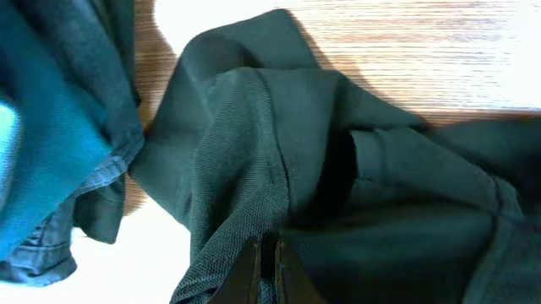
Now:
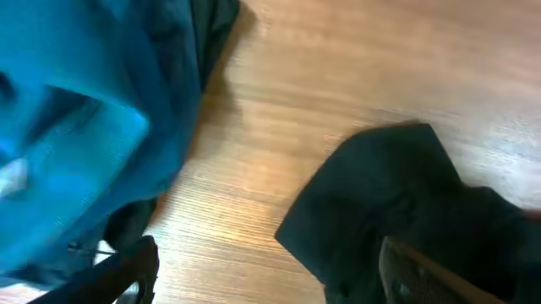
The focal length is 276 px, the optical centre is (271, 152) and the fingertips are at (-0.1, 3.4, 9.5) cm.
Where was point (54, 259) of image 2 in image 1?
[19, 258]
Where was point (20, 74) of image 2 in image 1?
out of view
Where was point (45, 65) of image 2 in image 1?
out of view
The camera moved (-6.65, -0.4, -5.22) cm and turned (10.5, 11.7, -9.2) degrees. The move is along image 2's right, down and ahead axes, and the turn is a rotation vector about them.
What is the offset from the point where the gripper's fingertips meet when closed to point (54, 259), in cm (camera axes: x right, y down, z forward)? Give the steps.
Same point in image 1: (19, 258)
Lens distortion: small
Without the rotation = (19, 258) rotated by (-10.5, -11.7, 9.2) degrees = (-172, 297)
Shift in x = -172 - 54 = -226 px
Pixels from centre = -172 - 271 = -443 px
Depth = (focal length * move right - pixels from centre * move ahead) / shift = (276 * (-6.65) - (-443) * (-5.22)) / (-226) = (-1835.4 - 2312.46) / (-226) = -4147.86 / (-226) = 18.4 cm
Right of the camera: about -14.7 cm
Down from the camera: about 7.3 cm
Offset = (right, down, depth) - fingertips = (-14.7, 7.3, 18.4) - (-0.1, 3.4, 9.5) = (-14.6, 3.9, 8.9) cm
Between the fingers? no
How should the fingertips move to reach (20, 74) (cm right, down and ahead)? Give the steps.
Same point in image 1: out of view, so can't triangulate
Depth by eye: about 12.4 cm
Right of the camera: about -11.4 cm
Down from the camera: about -3.6 cm
Offset = (right, down, depth) - fingertips = (-11.4, -3.6, 12.4) - (-0.1, 3.4, 9.5) = (-11.3, -7.0, 2.9) cm
Between the fingers? no
